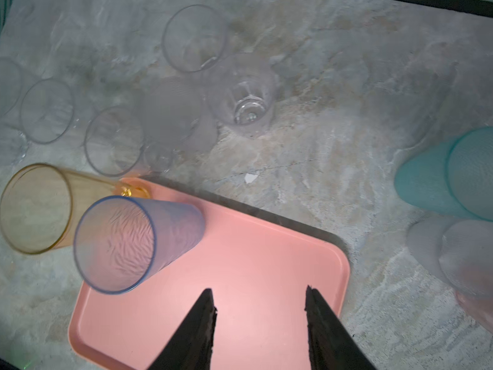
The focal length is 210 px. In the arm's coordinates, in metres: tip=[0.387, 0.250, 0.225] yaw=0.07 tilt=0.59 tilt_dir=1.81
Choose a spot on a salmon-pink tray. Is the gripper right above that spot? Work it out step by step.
Salmon-pink tray: at (257, 261)
Going straight down, the gripper lands at: (272, 235)
Error right in the image ~ -0.023 m
Error up in the image ~ -0.036 m
Image right, in the arm's axes = (cos(yaw), sin(yaw)) = (cos(0.07), sin(0.07)) = (0.998, 0.070)
Image up, in the arm's axes = (-sin(yaw), cos(yaw)) = (-0.070, 0.998)
Move = error right * image right + error up * image up = -0.023 * (0.998, 0.070) + (-0.036) * (-0.070, 0.998) = (-0.020, -0.038) m
Target = tip + move = (0.387, 0.250) + (-0.020, -0.038) = (0.367, 0.212) m
Distance to move = sqrt((-0.020)**2 + (-0.038)**2) = 0.043 m
Lined up (within 0.02 m)? 0.043 >= 0.02, so no
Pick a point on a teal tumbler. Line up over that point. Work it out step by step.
Teal tumbler: at (452, 179)
Going straight down, the gripper lands at: (272, 235)
Error right in the image ~ 0.168 m
Error up in the image ~ 0.063 m
Image right, in the arm's axes = (cos(yaw), sin(yaw)) = (cos(0.07), sin(0.07)) = (0.998, 0.070)
Image up, in the arm's axes = (-sin(yaw), cos(yaw)) = (-0.070, 0.998)
Move = error right * image right + error up * image up = 0.168 * (0.998, 0.070) + 0.063 * (-0.070, 0.998) = (0.163, 0.075) m
Target = tip + move = (0.387, 0.250) + (0.163, 0.075) = (0.550, 0.325) m
Distance to move = sqrt(0.163**2 + 0.075**2) = 0.179 m
Lined up already (within 0.02 m)? 0.179 >= 0.02, so no
